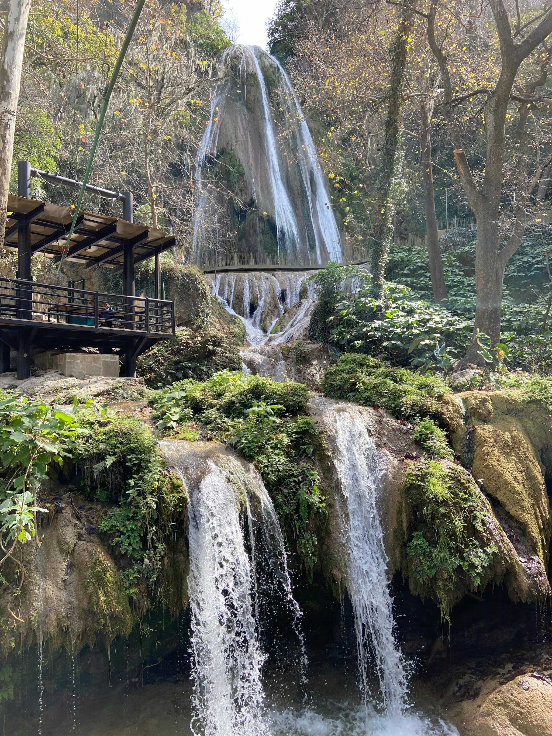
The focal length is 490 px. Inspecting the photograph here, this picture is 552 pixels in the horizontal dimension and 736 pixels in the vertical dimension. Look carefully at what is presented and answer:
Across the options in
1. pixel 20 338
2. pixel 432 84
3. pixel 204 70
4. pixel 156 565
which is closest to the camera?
pixel 156 565

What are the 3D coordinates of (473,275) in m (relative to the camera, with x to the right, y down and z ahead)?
(8.12, -3.78, 20.05)

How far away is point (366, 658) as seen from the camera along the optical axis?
653cm

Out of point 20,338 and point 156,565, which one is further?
point 20,338

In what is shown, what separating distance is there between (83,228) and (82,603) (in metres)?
9.02

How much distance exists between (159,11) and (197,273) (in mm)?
9130

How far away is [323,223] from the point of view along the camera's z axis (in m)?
27.4

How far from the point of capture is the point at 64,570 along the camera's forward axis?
17.9 feet

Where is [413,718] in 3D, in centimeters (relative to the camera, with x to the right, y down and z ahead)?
(172, 438, 611)

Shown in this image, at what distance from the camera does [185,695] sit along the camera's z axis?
593cm

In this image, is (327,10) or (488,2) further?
(327,10)

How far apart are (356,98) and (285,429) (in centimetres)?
1364

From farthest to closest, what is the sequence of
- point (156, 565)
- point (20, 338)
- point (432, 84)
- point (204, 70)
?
point (204, 70) > point (432, 84) > point (20, 338) > point (156, 565)

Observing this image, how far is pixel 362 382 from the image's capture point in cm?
983

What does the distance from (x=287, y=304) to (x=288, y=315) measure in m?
1.25

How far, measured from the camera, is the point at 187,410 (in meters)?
8.61

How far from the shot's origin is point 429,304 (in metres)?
15.0

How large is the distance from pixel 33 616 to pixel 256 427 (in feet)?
12.6

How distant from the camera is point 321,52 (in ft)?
65.9

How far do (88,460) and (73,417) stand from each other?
776 mm

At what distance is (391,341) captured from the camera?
491 inches

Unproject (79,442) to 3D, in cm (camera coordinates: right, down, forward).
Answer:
(-260, 99, 646)

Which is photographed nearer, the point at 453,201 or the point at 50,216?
the point at 50,216
